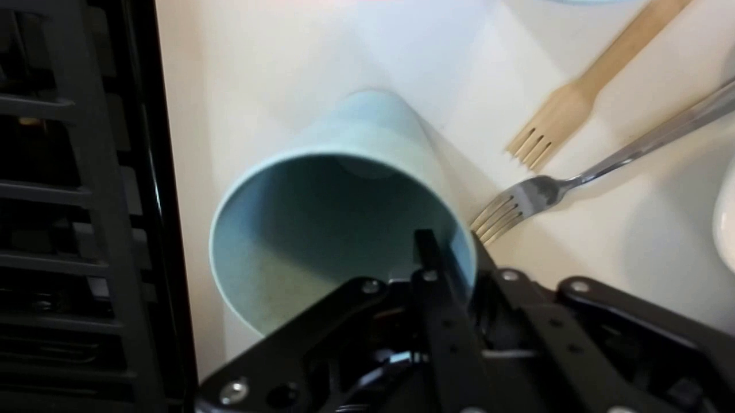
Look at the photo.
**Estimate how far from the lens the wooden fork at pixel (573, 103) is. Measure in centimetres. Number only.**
24.0

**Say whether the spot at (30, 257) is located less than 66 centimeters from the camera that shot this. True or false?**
true

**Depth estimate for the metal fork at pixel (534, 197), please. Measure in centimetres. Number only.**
26.7

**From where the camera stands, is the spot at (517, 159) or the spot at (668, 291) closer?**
spot at (517, 159)

